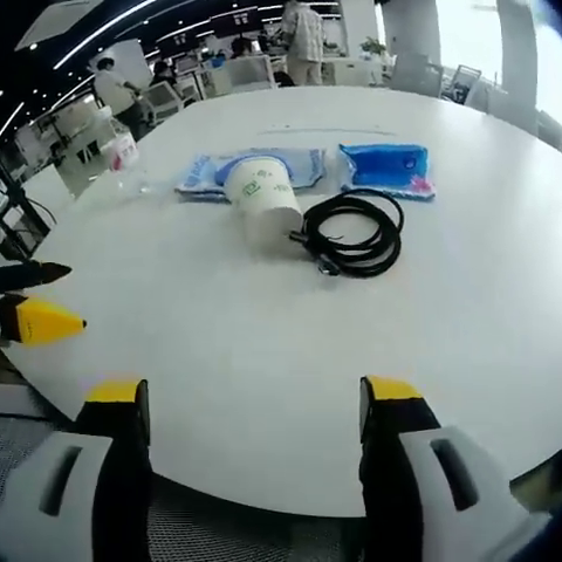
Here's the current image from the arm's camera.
If you cut out the white paper cup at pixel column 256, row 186 and the blue tissue pack at pixel column 390, row 169 and pasted them in a row reversing their left-to-right order, which would be leftmost, the blue tissue pack at pixel column 390, row 169 or the white paper cup?
The blue tissue pack.

In a horizontally flipped copy of this photo, is the blue tissue pack at pixel column 390, row 169 to the left or right of the white paper cup?
Left.

